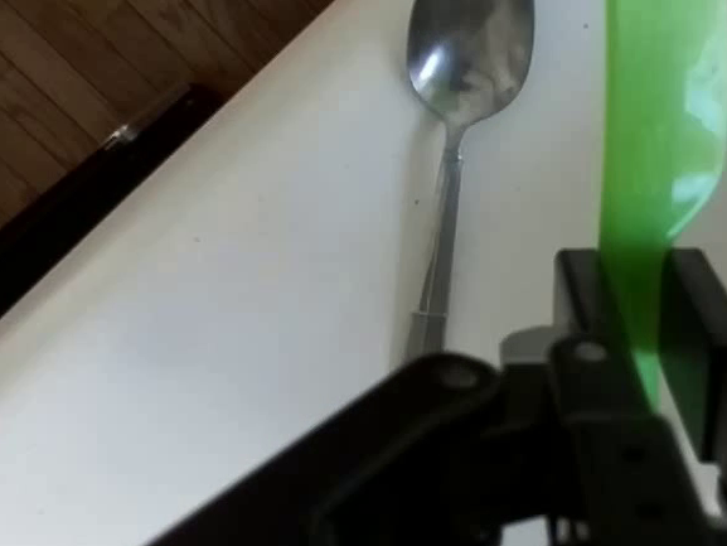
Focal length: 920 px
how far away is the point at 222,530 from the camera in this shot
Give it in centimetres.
9.7
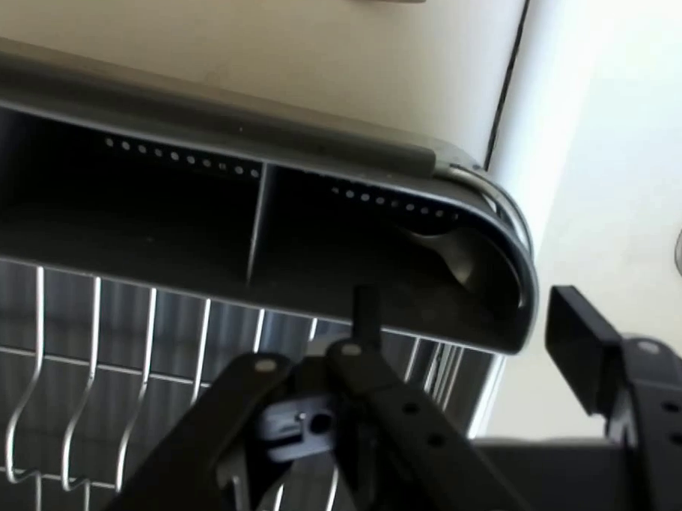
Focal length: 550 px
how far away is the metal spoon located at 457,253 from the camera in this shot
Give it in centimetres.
22.6
